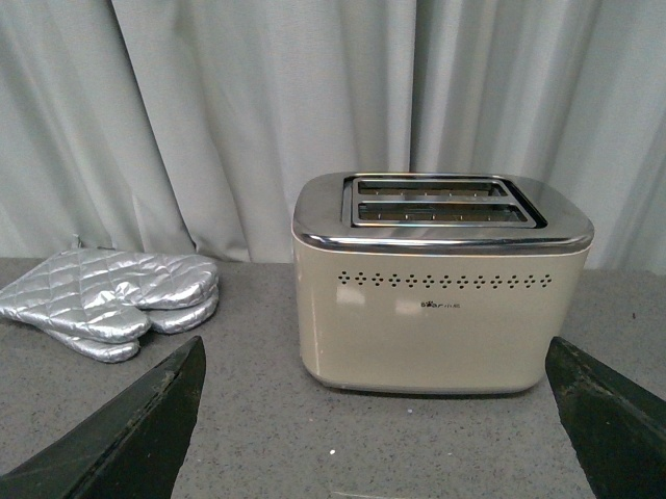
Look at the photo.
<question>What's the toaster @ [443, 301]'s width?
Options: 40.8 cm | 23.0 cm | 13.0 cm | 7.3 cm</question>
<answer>23.0 cm</answer>
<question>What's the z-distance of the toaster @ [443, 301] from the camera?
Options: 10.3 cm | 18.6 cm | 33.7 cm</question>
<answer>33.7 cm</answer>
